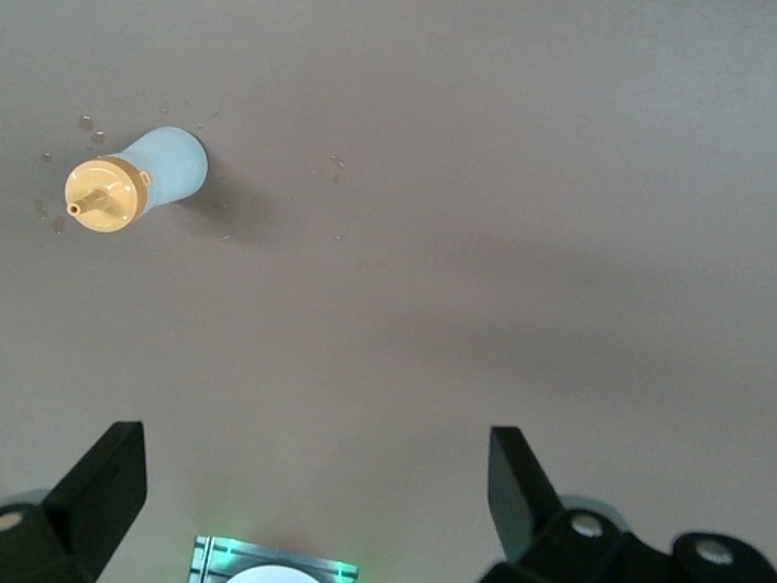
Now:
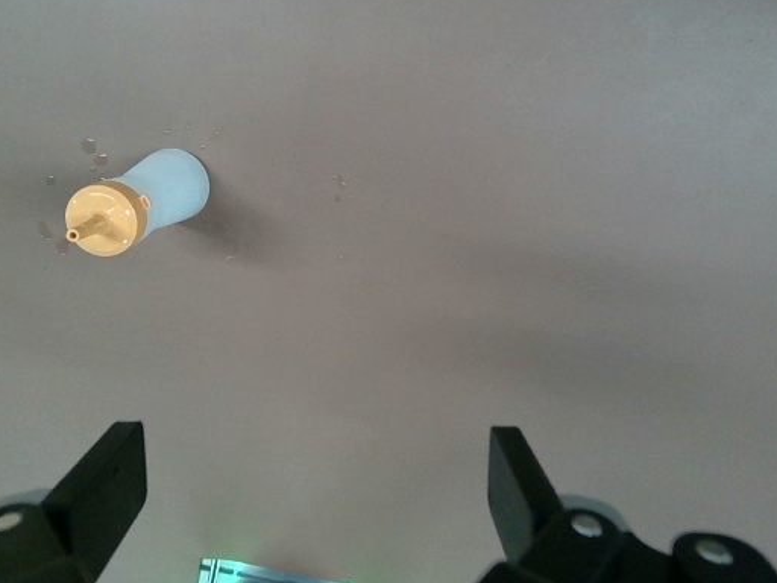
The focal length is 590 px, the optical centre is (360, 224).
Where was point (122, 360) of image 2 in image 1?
[118, 339]
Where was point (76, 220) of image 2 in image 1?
[76, 195]
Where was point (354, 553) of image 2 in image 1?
[347, 531]
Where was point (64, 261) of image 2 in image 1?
[60, 239]
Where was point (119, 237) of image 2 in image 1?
[118, 213]
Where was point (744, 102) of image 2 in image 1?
[739, 88]
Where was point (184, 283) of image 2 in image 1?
[181, 262]
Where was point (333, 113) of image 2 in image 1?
[332, 93]
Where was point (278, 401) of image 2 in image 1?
[274, 381]
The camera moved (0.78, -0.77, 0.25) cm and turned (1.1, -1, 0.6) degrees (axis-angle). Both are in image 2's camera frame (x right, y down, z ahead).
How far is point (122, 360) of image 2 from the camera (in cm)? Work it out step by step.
In image 1: (118, 339)
Lens distortion: small
Corrected for the turn = (118, 339) rotated by (-1.1, 1, -0.6) degrees = (130, 352)
Shift in x = 130 - 122 = 8 px, too small to triangulate
Depth by eye ~ 62.4 cm
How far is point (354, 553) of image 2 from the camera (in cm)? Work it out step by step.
In image 1: (347, 531)
Lens distortion: small
Corrected for the turn = (347, 531) rotated by (-1.1, 1, -0.6) degrees = (361, 546)
Shift in x = 361 - 354 = 7 px, too small to triangulate
Depth by eye ~ 67.2 cm
